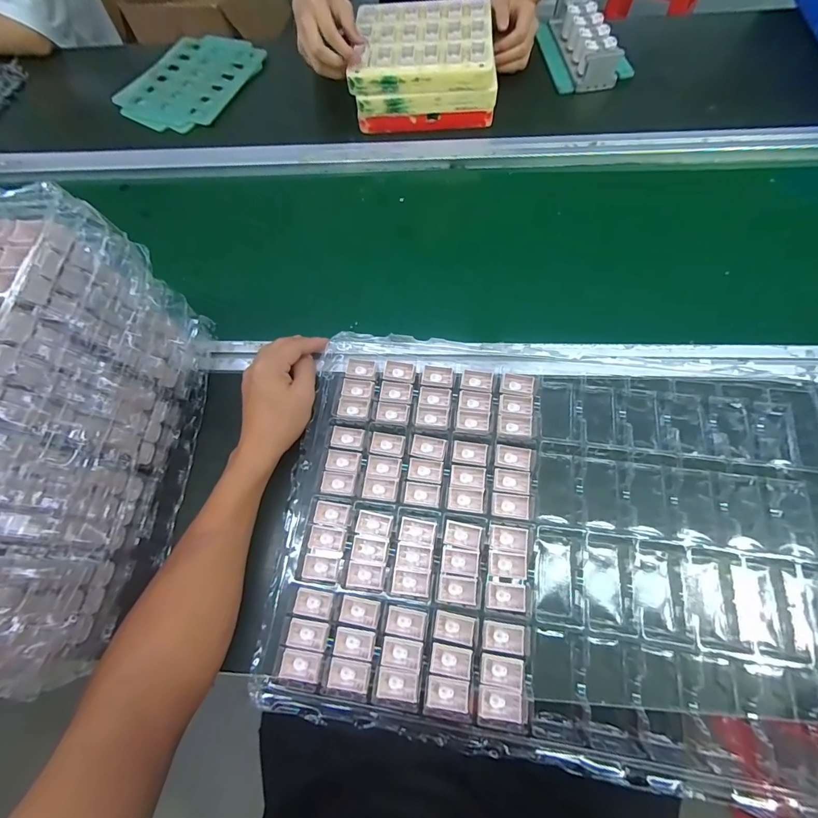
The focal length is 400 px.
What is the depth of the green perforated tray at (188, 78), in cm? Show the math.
Opposite edges: (143, 125), (244, 40)
Actual size ≈ 22.8 cm
Size in pixels = √((244 − 143)² + (125 − 40)²) = 132 px
Depth = focal length × actual size ÷ size in pixels = 400 × 22.8 ÷ 132 = 69.1 cm
